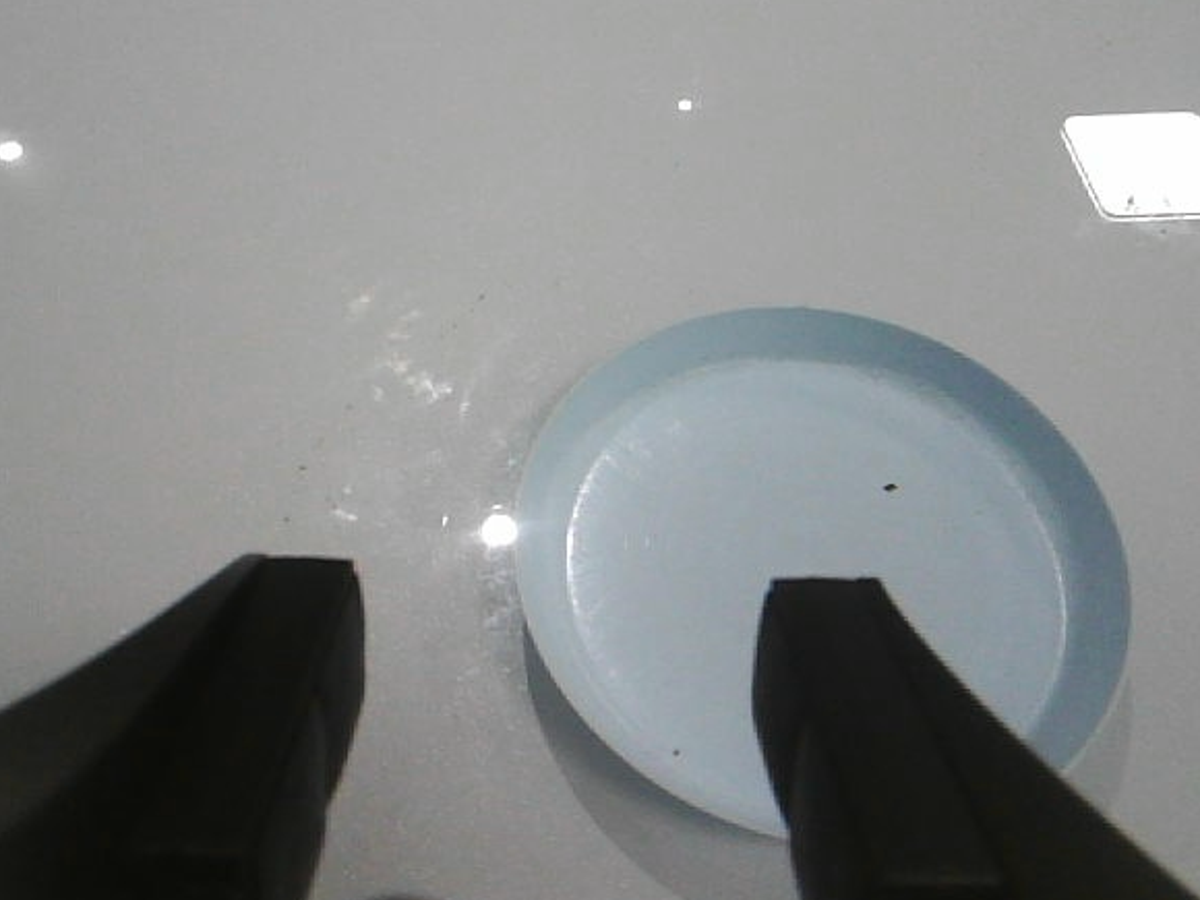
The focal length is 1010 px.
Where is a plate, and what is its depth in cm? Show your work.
Location: (750, 450)
Edges: (530, 627), (1097, 490)
Size in the image = sqrt((1097 - 530)**2 + (627 - 490)**2) = 583 px
Real size ~ 18.5 cm
Distance from the camera = focal length * real size / size in the image = 1010 * 18.5 / 583 = 32.0 cm
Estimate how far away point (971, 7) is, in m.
0.521
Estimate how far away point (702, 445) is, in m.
0.357
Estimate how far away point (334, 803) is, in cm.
28.6
